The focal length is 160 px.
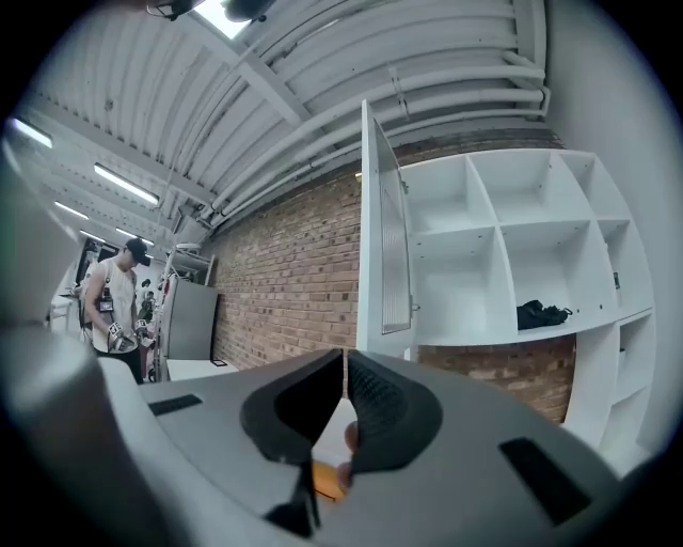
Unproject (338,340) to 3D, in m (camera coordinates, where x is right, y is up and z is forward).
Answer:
(-0.034, -0.369, 0.834)

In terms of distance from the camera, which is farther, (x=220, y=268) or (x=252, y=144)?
(x=220, y=268)

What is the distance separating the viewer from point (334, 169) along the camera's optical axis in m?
1.29

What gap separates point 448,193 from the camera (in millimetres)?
639

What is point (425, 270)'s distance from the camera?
0.64m

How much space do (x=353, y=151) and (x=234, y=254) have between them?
5.814ft

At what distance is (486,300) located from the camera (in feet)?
1.57

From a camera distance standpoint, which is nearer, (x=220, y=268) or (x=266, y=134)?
(x=266, y=134)

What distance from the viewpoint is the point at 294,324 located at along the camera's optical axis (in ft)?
3.33

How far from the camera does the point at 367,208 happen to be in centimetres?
21.9

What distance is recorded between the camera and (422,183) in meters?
0.61

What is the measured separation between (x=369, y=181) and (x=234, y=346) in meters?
1.77

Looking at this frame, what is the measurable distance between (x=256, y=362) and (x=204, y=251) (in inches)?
115.28

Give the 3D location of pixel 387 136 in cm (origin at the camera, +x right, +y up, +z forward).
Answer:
(30.4, 96.3, 92.9)

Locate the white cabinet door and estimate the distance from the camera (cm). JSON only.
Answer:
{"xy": [383, 247], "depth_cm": 25.0}

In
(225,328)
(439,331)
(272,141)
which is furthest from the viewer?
(225,328)

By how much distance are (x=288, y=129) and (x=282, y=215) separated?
0.85 meters

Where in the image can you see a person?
[115, 300]

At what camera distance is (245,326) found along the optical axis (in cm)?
127.8
